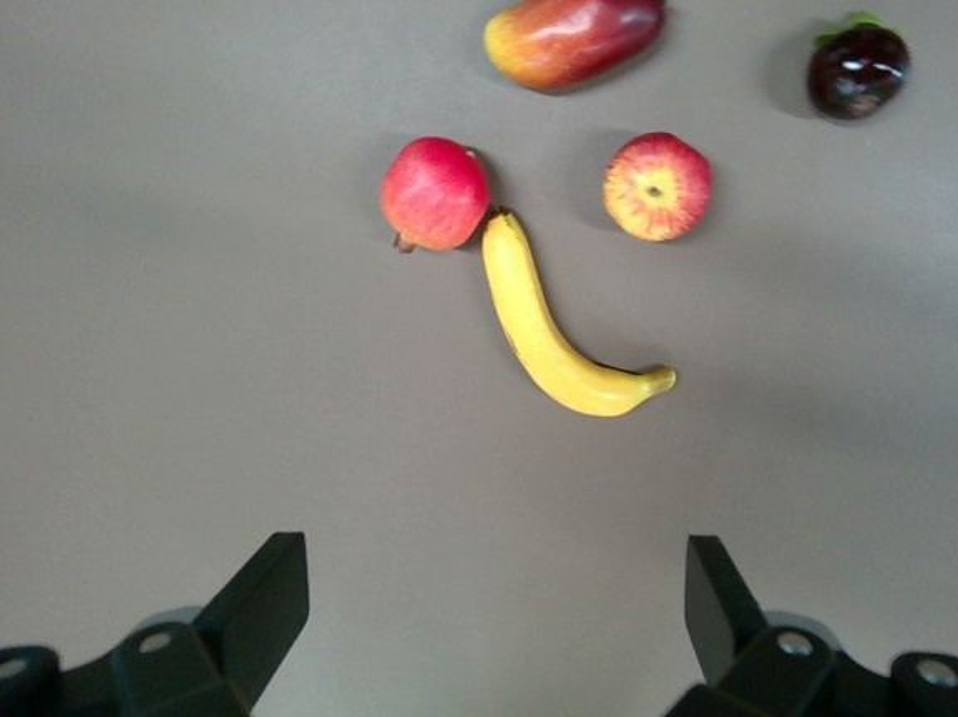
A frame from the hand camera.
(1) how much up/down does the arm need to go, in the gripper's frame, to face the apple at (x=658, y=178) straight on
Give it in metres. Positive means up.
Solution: 0.136
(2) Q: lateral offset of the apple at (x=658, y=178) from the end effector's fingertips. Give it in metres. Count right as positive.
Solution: 0.090
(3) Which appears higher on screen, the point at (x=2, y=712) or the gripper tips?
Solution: the gripper tips
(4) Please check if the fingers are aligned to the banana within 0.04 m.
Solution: nope
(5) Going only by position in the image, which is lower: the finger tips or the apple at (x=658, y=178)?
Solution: the finger tips
